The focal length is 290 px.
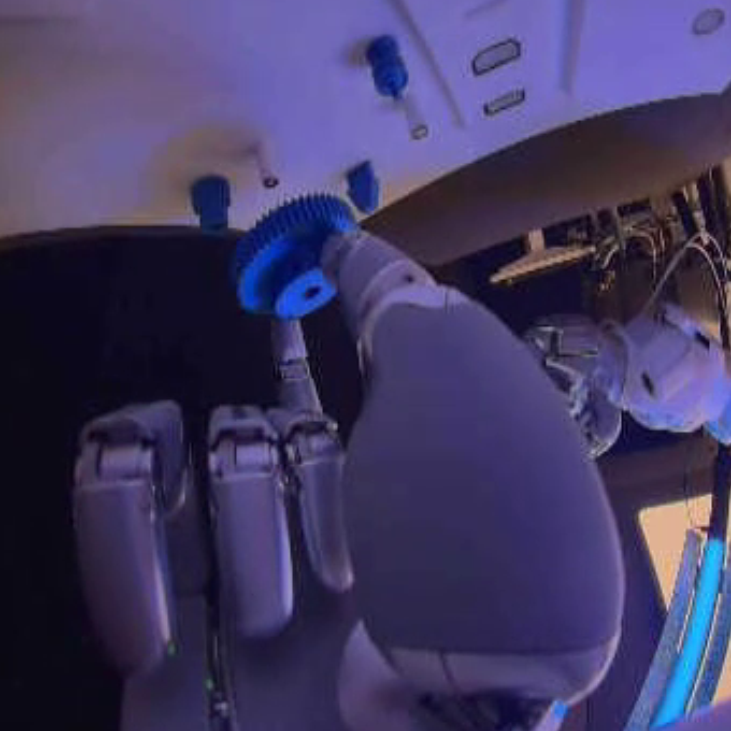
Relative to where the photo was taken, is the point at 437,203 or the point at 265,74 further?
the point at 437,203

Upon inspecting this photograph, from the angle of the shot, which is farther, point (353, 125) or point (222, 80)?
point (353, 125)

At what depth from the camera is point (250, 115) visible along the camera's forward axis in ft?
0.341

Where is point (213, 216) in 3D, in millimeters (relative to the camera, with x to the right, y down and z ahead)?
(-82, -65, 137)

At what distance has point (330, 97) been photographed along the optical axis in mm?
111

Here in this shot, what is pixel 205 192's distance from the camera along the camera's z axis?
0.427 feet

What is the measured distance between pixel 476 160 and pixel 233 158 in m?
0.182

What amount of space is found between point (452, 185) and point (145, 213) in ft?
0.806

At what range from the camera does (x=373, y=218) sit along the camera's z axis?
0.270 metres

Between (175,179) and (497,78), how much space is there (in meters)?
0.165

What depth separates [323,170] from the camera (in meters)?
0.169

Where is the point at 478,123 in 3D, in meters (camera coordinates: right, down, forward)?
(0.070, -0.122, 0.150)

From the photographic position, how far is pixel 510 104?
5.04 inches

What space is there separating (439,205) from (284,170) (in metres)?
0.188

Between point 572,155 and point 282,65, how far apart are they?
0.266 meters

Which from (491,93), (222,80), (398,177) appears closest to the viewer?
(222,80)

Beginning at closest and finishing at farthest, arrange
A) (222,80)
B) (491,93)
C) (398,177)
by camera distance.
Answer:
(222,80) < (491,93) < (398,177)

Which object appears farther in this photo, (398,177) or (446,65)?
(398,177)

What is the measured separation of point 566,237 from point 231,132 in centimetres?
163.6

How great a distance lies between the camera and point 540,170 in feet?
0.778

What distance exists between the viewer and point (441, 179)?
8.92 inches

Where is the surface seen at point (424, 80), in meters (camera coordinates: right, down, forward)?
(0.028, -0.109, 0.112)

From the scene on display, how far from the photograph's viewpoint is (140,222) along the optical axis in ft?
0.438
